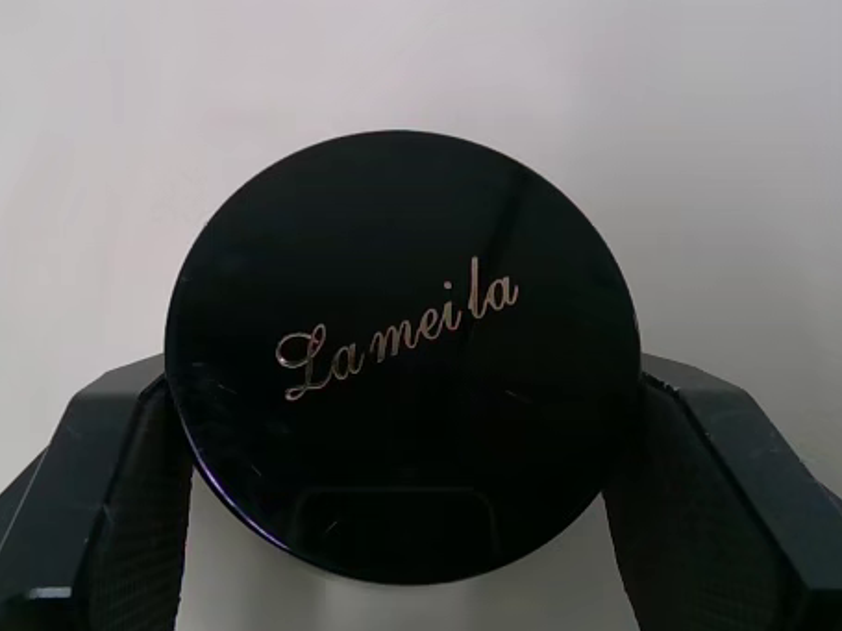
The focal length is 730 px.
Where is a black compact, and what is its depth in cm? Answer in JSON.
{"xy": [406, 369], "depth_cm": 7.8}
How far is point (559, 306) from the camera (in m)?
0.078
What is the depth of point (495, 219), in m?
0.081
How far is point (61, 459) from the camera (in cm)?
6.6
